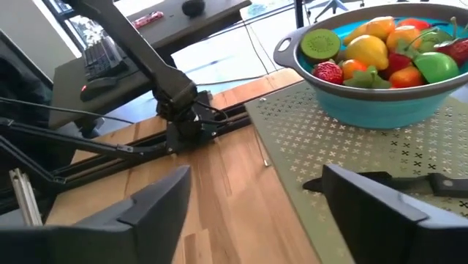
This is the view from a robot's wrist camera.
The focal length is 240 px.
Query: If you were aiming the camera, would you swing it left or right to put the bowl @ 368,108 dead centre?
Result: right
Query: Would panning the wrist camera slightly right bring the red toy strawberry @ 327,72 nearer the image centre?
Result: yes
